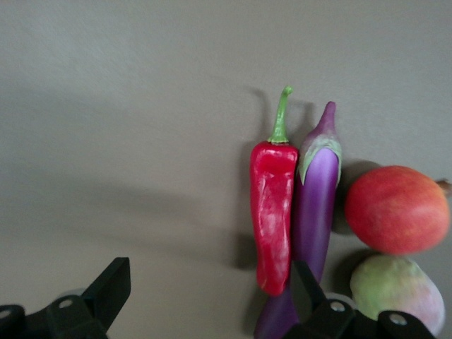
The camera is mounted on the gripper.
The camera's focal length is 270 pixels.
### Lateral shift needed to align the end effector with the chili at (272, 212)? No need to be exact.
5 cm right

### Which way in the onboard image, up or down, gets the tool pointing at the chili at (272, 212)?
up

### Estimate the camera's range to the chili at (272, 212). No need to be exact.
about 23 cm

